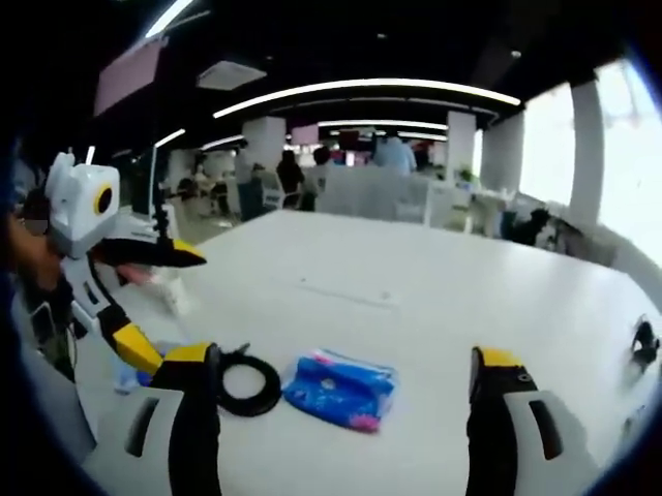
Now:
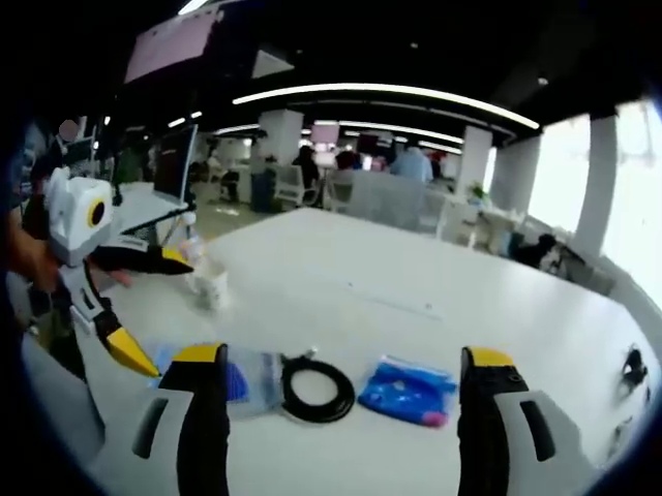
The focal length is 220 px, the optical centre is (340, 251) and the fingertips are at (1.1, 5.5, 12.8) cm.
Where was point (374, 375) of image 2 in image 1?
[297, 371]
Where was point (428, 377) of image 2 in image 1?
[363, 375]
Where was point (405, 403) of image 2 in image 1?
[331, 403]
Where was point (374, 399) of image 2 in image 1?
[298, 396]
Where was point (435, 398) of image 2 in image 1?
[370, 398]
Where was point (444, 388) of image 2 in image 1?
[380, 387]
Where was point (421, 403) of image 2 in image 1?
[349, 404]
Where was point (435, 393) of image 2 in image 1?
[370, 393]
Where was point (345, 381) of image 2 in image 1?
[275, 376]
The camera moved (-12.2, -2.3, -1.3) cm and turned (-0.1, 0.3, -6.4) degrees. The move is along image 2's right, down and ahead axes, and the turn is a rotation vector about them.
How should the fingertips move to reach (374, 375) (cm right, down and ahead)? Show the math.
In image 1: (297, 371)
Lens distortion: too large to triangulate
Estimated depth ~ 27.1 cm
Right of the camera ~ 4.8 cm
Down from the camera ~ 17.4 cm
Offset = (right, down, depth) - fingertips = (4.8, 17.4, 27.1) - (1.1, 5.5, 12.8) = (3.7, 11.9, 14.3) cm
Would closing now pinch that exact spot? no
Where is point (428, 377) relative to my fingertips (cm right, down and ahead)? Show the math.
In image 1: (363, 375)
Lens distortion: too large to triangulate
Estimated depth ~ 26.8 cm
Right of the camera ~ 13.0 cm
Down from the camera ~ 18.7 cm
Offset = (right, down, depth) - fingertips = (13.0, 18.7, 26.8) - (1.1, 5.5, 12.8) = (11.9, 13.2, 14.0) cm
Would closing now pinch that exact spot? no
